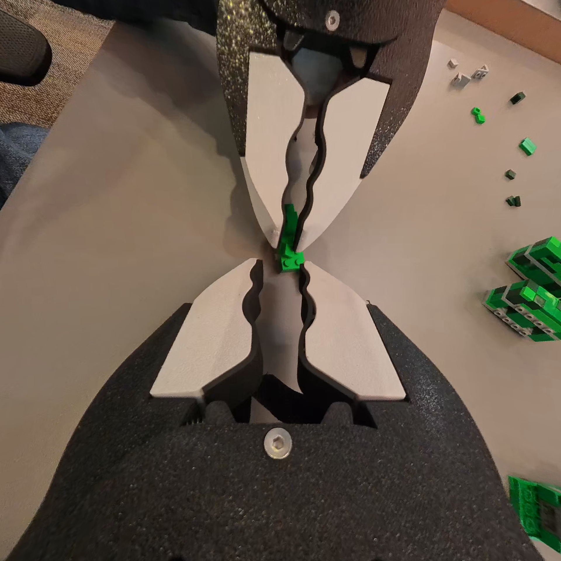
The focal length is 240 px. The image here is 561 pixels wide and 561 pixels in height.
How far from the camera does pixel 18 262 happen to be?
13.8cm

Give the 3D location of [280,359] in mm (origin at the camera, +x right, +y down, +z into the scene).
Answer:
(0, 53, 156)

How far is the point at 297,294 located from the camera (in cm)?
16.9

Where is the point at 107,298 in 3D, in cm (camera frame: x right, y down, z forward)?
(-10.5, 1.1, 14.3)

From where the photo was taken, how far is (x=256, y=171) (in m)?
0.12

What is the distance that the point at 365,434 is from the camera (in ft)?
0.17

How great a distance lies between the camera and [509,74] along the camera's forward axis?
0.29 meters

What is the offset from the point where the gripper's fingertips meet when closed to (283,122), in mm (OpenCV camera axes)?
(1, -66, -30)

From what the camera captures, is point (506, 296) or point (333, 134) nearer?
point (333, 134)

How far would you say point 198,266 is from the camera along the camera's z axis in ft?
0.52

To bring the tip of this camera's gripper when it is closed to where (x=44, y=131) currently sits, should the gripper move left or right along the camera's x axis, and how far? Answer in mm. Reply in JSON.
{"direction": "left", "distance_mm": 250}

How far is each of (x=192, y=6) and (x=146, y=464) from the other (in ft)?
0.85

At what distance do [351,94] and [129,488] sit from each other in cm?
15.2

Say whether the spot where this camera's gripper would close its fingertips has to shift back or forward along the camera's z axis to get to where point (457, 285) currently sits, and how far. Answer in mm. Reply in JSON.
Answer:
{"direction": "forward", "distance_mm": 56}

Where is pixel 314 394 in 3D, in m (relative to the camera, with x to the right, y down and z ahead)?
(0.010, 0.035, 0.073)

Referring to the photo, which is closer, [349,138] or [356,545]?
[356,545]

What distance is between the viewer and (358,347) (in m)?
0.08

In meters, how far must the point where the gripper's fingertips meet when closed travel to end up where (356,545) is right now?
0.12

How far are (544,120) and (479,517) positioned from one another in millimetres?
438

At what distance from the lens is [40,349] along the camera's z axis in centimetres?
13.1

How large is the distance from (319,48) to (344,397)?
0.15 metres

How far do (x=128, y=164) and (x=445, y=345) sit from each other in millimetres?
271

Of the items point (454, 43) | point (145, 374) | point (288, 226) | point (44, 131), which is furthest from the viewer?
point (454, 43)

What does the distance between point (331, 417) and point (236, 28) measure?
0.15 metres

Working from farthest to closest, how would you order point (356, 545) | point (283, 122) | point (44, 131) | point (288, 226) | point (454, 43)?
1. point (454, 43)
2. point (44, 131)
3. point (288, 226)
4. point (283, 122)
5. point (356, 545)

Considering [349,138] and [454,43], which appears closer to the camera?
[349,138]

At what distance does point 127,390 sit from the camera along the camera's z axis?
2.48 inches
